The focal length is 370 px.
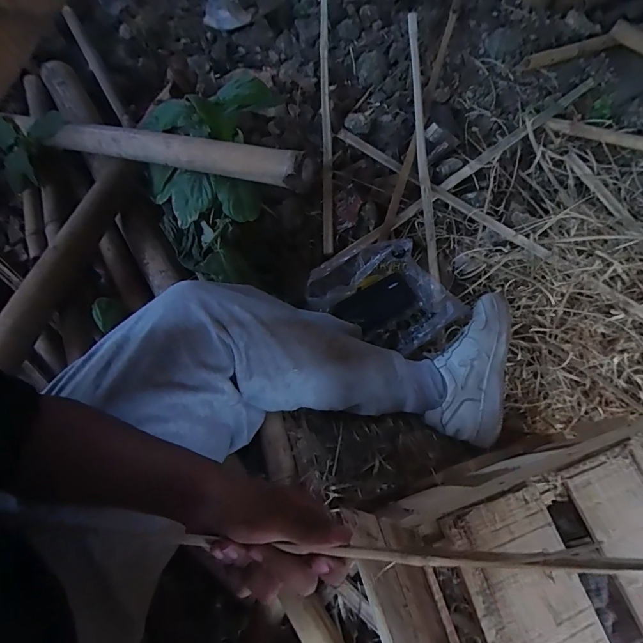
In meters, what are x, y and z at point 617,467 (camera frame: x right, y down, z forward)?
(0.264, 0.130, 0.335)

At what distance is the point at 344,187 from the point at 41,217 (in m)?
0.637

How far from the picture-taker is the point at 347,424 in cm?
72.2

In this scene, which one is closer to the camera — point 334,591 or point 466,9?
point 334,591

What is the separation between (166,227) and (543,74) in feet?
3.589

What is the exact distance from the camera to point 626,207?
2.894 ft

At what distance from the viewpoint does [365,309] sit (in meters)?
0.776

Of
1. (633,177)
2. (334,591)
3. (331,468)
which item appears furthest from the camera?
(633,177)

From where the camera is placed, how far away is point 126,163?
0.773 meters

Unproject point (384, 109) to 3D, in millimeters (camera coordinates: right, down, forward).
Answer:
(169, -569, 1007)

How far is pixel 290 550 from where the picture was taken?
28.6cm

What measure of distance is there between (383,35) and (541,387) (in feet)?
3.391

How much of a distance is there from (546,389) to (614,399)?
11.2cm

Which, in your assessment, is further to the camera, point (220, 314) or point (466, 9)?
point (466, 9)

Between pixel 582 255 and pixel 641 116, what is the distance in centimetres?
54.3

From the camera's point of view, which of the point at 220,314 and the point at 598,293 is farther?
the point at 598,293

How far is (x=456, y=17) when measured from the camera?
3.511 feet

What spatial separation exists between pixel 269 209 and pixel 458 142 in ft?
1.696

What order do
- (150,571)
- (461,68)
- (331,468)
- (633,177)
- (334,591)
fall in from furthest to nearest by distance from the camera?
(461,68), (633,177), (331,468), (334,591), (150,571)

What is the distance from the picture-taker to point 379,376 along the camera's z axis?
1.989 feet

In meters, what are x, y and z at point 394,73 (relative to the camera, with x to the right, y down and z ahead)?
(0.200, -0.677, 1.025)

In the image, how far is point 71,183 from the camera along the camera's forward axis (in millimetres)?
762

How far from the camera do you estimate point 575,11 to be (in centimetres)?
103.5
